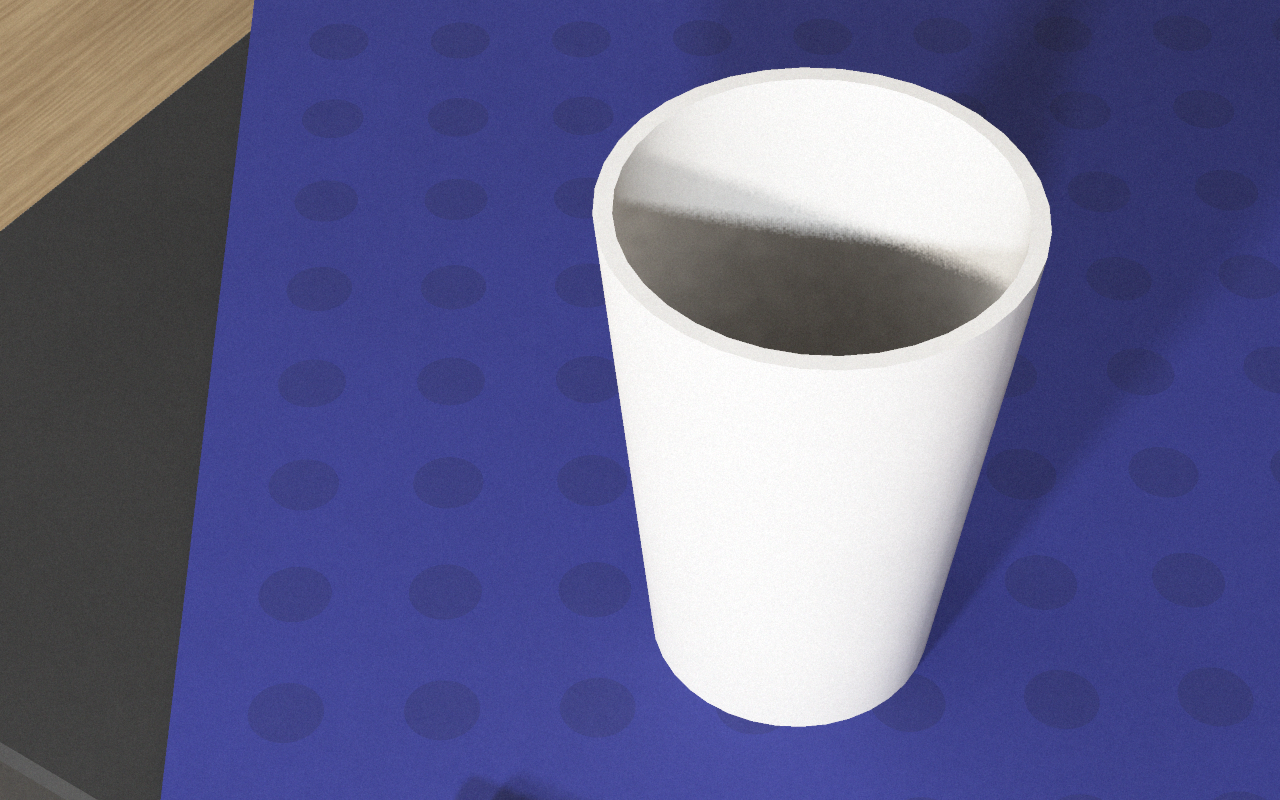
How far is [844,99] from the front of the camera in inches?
17.09

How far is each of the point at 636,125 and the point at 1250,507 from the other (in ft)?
0.491

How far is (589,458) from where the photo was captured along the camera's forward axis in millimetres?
505

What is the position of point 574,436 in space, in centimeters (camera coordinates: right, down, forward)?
(-1.2, 0.7, 50.9)

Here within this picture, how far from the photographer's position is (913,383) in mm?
391

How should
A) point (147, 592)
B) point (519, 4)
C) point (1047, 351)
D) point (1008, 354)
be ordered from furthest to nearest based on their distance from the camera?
point (519, 4) > point (1047, 351) > point (147, 592) > point (1008, 354)

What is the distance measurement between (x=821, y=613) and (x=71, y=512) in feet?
0.486

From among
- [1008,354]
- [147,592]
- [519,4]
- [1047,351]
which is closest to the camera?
[1008,354]

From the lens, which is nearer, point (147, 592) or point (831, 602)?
point (831, 602)

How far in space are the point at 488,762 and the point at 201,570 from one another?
0.068 metres

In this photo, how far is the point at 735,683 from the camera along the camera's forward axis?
454 mm

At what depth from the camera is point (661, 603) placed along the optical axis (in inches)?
17.94

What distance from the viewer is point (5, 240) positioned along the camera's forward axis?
548mm

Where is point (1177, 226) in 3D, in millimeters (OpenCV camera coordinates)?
(111, -36, 553)

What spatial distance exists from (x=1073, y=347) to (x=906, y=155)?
10.4cm

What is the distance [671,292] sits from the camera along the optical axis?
1.462 feet

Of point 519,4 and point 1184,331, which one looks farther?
point 519,4

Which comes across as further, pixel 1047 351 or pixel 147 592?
pixel 1047 351

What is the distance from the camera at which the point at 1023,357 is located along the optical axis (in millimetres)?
525

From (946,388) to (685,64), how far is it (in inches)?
8.23

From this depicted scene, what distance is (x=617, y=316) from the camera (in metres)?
0.407

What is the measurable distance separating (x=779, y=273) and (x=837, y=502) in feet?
0.194

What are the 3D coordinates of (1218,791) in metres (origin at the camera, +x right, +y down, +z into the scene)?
(0.097, 0.066, 0.452)
